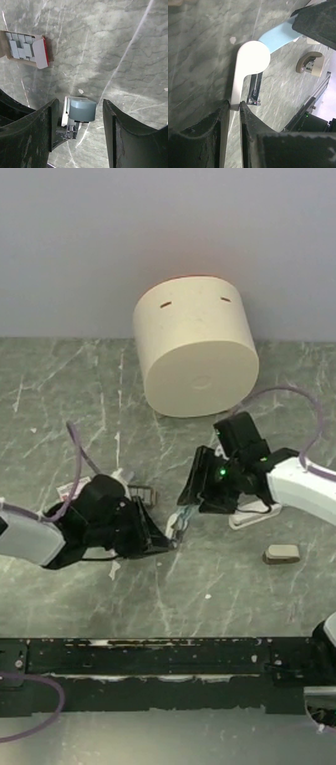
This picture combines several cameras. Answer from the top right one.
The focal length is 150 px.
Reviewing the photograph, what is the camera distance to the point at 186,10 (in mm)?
90

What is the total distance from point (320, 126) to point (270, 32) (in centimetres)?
34.3

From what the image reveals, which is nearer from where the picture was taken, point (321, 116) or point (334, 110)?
point (334, 110)

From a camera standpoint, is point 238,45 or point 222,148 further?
point 238,45

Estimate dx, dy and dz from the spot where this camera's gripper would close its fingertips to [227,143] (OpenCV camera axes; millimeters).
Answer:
(-11, 52, 29)

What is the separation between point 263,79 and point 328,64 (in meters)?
0.431

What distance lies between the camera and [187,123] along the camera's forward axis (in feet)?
0.389

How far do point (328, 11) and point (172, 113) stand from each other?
0.122 metres

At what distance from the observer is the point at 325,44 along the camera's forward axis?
0.103 m

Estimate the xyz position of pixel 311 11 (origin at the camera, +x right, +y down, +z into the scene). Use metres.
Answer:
(0.037, -0.045, 0.097)

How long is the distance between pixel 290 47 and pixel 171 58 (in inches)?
7.11

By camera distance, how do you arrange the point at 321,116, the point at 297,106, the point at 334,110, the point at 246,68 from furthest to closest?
the point at 321,116
the point at 334,110
the point at 297,106
the point at 246,68

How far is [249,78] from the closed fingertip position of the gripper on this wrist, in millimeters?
35

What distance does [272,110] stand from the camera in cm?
25.6

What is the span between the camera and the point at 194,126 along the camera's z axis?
0.082m

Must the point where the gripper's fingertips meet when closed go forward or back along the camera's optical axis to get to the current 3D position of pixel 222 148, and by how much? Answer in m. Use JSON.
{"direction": "back", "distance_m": 0.053}

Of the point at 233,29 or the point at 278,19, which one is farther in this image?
the point at 278,19

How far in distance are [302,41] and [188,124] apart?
0.228 meters

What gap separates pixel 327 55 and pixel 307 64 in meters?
0.234

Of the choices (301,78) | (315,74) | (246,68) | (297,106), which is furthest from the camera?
(297,106)

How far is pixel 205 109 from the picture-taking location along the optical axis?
0.130m

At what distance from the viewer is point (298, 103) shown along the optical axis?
0.383m

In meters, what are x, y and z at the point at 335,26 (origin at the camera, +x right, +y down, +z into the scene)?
(0.051, -0.035, 0.097)

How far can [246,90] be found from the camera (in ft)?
0.558

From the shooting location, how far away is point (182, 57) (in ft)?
0.319

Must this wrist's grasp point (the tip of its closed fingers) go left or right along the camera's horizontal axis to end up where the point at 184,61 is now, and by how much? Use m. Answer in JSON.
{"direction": "left", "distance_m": 0.028}

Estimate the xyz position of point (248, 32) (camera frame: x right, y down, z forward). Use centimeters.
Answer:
(-0.3, -4.9, 14.4)
